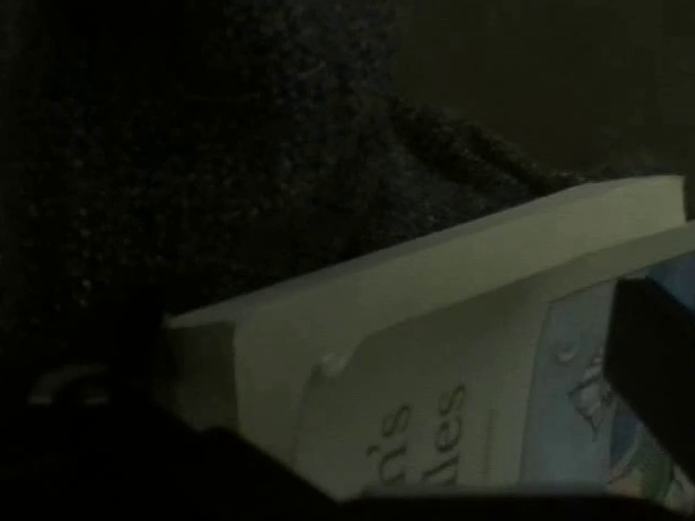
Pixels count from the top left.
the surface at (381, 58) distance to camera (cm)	20
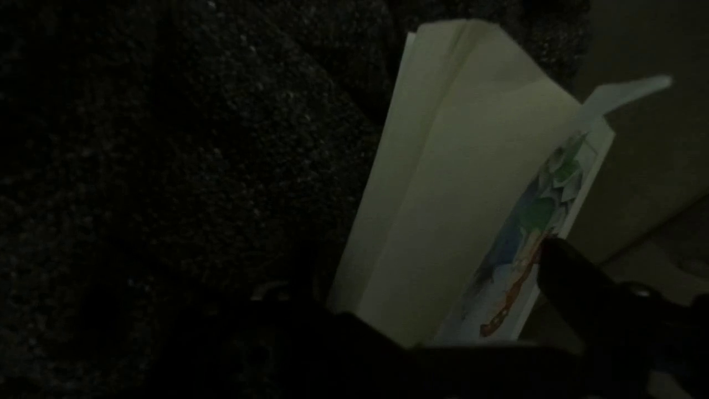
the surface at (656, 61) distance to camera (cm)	26
